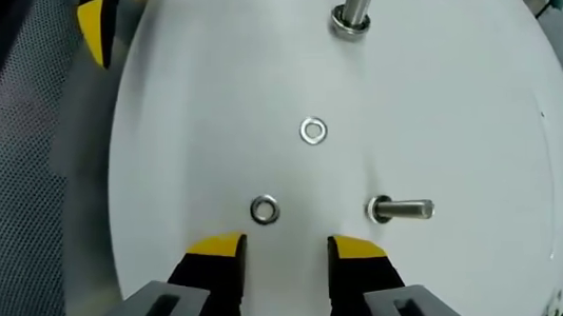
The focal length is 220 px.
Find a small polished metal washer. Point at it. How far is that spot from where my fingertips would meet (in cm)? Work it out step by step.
Where the fingertips would meet: at (283, 242), depth ~ 12.5 cm
Small polished metal washer: at (313, 121), depth ~ 15.6 cm
Forward = object depth - fingertip depth = 15.6 - 12.5 = 3.1 cm
Right of the fingertips ~ 2.2 cm
Down from the fingertips ~ -7.5 cm
Straight-line distance = sqrt(forward**2 + right**2 + down**2) = sqrt(3.1**2 + 2.2**2 + (-7.5)**2) = 8.4 cm
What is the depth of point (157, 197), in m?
0.141
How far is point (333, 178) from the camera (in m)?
0.144
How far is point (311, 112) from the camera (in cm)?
15.8
